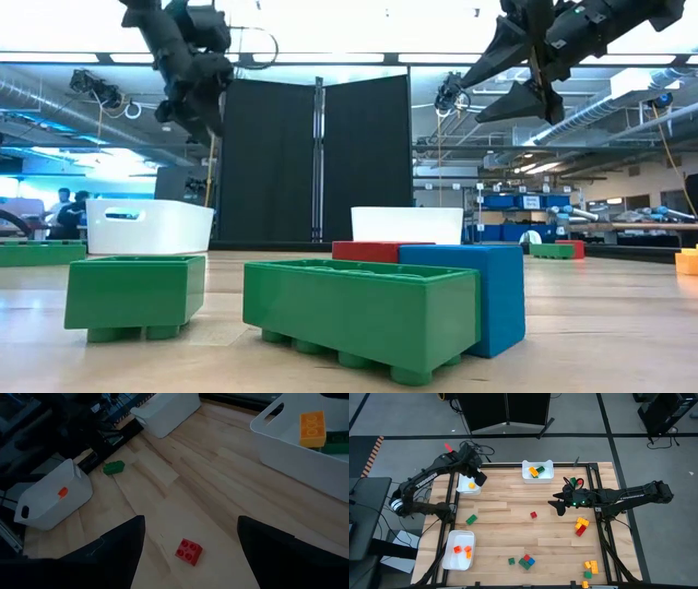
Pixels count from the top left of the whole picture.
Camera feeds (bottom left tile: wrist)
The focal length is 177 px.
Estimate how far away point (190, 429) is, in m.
0.511
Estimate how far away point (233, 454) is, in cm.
38.8
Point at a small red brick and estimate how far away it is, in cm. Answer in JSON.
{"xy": [188, 551], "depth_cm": 28.4}
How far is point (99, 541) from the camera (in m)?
0.069
